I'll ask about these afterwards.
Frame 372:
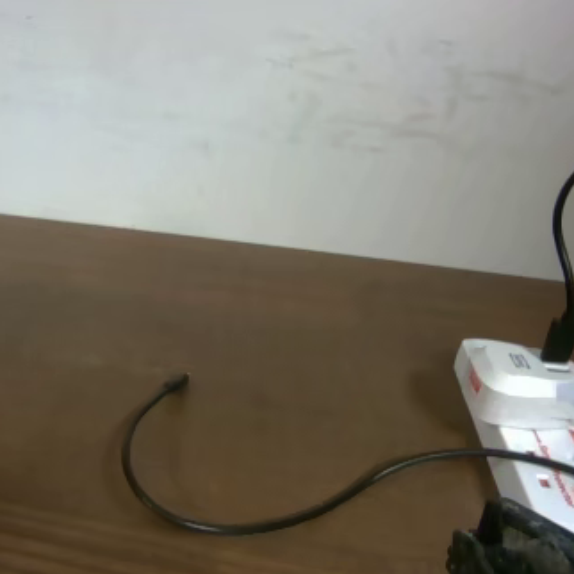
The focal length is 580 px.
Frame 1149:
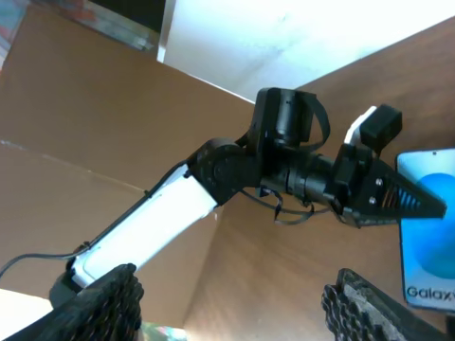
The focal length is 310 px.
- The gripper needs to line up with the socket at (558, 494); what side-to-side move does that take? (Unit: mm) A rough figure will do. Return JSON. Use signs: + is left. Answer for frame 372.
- {"left_mm": -184}
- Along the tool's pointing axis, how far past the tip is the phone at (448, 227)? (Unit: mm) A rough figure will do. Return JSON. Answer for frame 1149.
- {"result_mm": 181}
